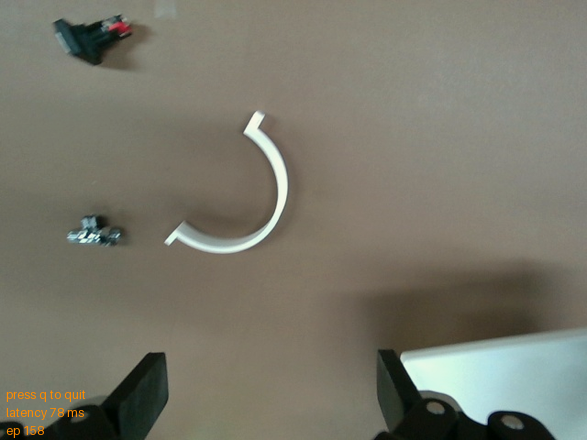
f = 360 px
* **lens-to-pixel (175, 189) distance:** 17 in
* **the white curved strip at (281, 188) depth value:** 16 in
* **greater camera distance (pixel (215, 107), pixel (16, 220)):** pixel (16, 220)
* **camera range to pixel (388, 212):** 16 in
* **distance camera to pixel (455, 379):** 13 in
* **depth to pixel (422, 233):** 17 in
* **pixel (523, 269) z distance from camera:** 17 in
